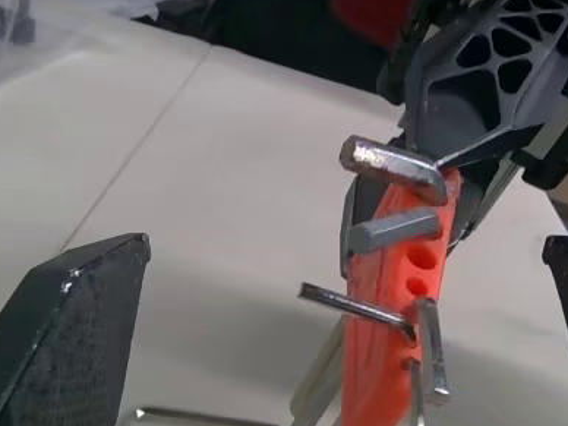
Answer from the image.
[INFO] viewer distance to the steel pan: no steel pan in view
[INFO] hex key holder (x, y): (388, 337)
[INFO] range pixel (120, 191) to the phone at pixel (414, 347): not found
